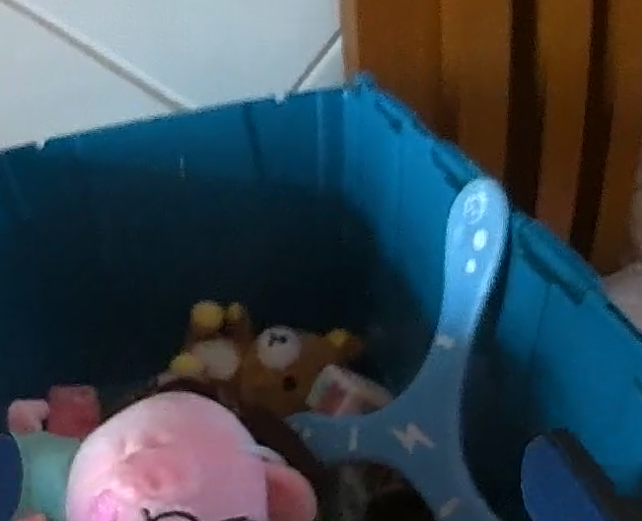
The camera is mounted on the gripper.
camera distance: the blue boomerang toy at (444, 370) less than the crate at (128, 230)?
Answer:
yes
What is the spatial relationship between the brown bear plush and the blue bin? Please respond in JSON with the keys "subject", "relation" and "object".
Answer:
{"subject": "brown bear plush", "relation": "in", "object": "blue bin"}
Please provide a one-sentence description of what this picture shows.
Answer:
The picture shows an open blue plastic bin holding a pink pig plush, a brown bear plush, a curved light blue object with white markings and other items, with white tiles and brown wooden slats behind it.
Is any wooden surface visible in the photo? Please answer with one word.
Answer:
Yes
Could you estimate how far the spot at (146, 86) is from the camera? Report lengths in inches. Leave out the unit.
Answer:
29.5
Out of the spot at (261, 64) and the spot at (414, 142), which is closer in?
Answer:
spot at (414, 142)
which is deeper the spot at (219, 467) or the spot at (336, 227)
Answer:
spot at (336, 227)
